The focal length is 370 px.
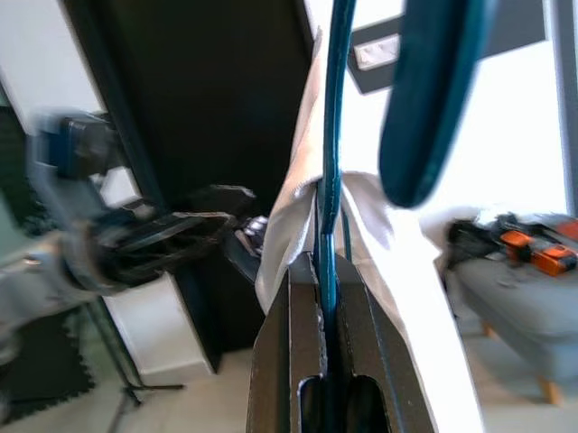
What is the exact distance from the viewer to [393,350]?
2.69 inches

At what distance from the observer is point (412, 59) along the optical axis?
0.076 metres

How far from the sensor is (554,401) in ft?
3.111

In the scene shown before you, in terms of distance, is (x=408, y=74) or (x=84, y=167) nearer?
(x=408, y=74)

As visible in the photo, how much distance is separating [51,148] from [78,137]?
0.067 feet

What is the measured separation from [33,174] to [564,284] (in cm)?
109.6

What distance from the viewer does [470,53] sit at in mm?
70

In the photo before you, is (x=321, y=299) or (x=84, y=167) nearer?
(x=321, y=299)

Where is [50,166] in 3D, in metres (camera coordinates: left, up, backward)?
(0.177, 0.034, -0.259)

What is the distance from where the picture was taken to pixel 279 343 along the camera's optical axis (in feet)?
0.226

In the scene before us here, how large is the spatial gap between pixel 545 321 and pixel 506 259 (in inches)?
9.13

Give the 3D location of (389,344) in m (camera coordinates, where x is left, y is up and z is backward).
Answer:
(-0.019, -0.025, -0.069)

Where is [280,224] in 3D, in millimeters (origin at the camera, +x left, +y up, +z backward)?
(4, -4, -139)

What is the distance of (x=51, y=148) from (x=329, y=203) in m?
0.256

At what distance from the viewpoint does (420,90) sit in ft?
0.248

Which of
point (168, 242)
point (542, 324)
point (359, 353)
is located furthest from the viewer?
point (542, 324)

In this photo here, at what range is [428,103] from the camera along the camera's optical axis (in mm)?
76

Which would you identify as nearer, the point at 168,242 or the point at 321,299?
the point at 321,299

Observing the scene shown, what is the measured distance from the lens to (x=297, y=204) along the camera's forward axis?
0.132 meters

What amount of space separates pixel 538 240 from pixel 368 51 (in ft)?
2.527

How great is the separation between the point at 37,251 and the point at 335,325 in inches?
11.10

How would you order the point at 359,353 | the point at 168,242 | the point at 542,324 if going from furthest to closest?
the point at 542,324, the point at 168,242, the point at 359,353

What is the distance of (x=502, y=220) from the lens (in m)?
1.141
